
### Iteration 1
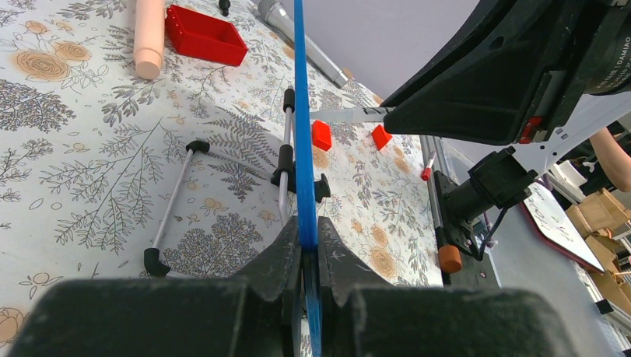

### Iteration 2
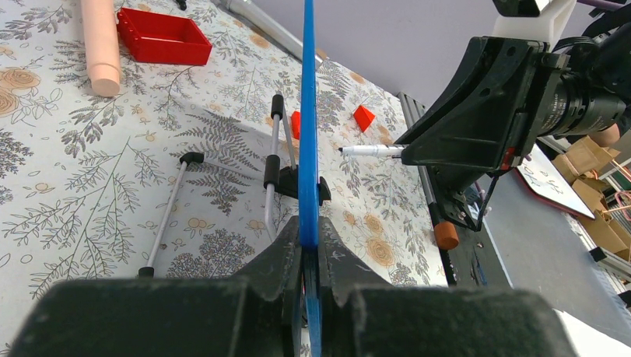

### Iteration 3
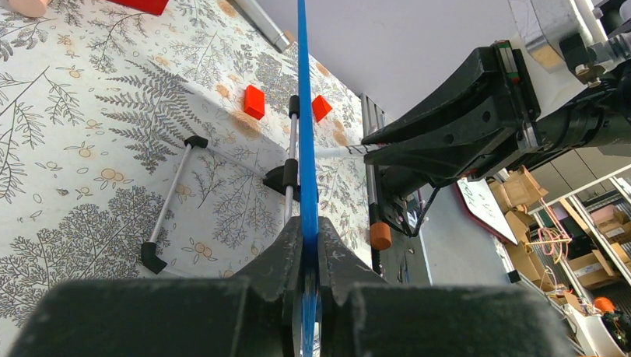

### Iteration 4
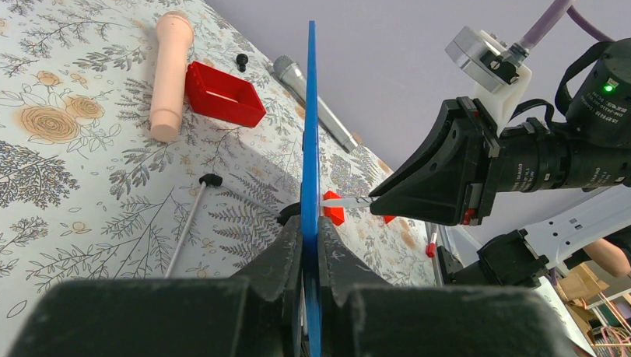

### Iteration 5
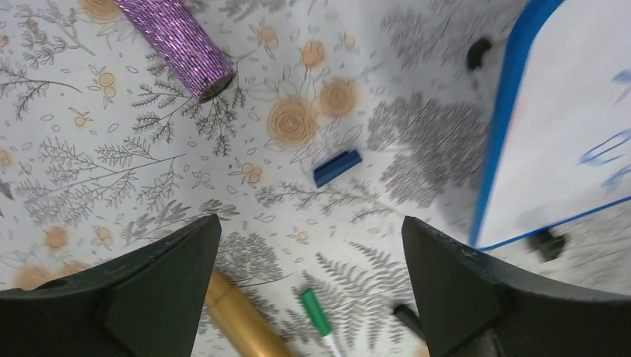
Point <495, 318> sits 7.3 cm from the camera.
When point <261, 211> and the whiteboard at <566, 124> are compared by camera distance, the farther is point <261, 211>.
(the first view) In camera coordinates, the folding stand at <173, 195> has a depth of 29.9 cm.
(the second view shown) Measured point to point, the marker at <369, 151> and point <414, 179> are 33.8 cm apart.
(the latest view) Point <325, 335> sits 27.7 cm from the camera.
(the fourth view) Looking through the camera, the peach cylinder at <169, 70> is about 38.2 cm away.
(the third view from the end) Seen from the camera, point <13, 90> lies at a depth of 25.6 cm.
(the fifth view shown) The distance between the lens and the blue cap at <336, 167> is 26.3 cm.
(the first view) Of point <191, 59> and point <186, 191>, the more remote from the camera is point <191, 59>.
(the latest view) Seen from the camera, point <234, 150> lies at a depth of 27.3 cm.
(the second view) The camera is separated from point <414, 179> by 57.7 cm.
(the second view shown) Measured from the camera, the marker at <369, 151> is 26.5 cm away.
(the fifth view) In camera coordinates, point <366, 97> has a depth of 26.2 cm.
